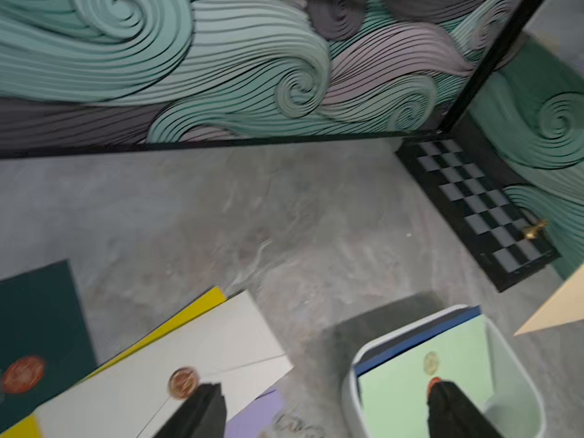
Operator: Calling sorted(objects, key=lambda o: o.y) on pixel coordinates with y pointing down, which is last, the cream envelope @ <90, 429> or the dark green envelope @ <14, 321>?
Robot: the cream envelope
Operator: Suppose the image is a map with north at the bottom. Is the cream envelope @ <90, 429> north of the dark green envelope @ <14, 321>?
Robot: yes
Operator: If the camera turned toward the cream envelope @ <90, 429> and badly overshot, from which edge of the view would the cream envelope @ <90, 429> leave, right or left?
Robot: right
Operator: If the cream envelope @ <90, 429> were slid straight up to the top edge of the photo, would it still be in the left half?
Robot: yes
